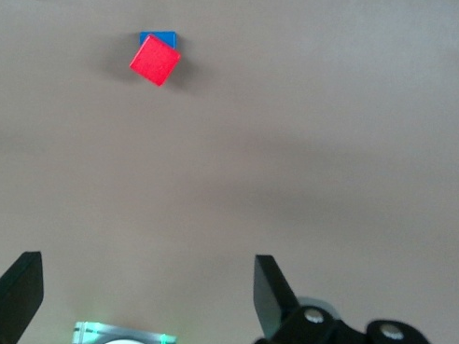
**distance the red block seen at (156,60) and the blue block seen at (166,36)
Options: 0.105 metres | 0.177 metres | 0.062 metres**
0.062 metres

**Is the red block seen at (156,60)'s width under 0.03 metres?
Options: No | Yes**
No

